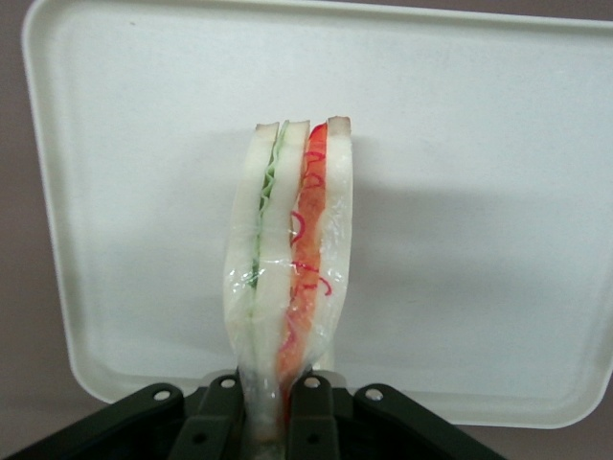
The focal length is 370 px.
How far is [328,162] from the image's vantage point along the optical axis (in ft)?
0.55

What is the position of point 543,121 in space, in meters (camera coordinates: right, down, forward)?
(0.139, -0.067, 0.218)

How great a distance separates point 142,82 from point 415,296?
0.22m

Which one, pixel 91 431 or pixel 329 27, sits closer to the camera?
pixel 91 431

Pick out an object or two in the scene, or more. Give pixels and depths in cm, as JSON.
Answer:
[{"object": "tray", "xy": [479, 220], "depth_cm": 23.6}, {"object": "sandwich", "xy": [288, 268], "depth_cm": 14.0}]

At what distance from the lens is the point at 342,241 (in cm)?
15.0

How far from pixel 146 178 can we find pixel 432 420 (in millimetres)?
207

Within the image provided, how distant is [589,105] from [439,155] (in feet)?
0.29

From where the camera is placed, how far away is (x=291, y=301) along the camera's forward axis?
136mm

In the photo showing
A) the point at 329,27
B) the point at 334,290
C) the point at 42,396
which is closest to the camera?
the point at 334,290

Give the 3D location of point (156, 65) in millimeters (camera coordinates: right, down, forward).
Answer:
(-87, -97, 212)

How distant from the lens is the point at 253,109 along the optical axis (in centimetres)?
21.8

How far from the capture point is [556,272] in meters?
0.25

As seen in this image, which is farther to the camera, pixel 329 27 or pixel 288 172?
pixel 329 27

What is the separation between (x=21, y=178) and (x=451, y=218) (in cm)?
27.3

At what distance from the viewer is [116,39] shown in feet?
0.68

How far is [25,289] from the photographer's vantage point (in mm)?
255

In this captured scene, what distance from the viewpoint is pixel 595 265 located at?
0.24 meters
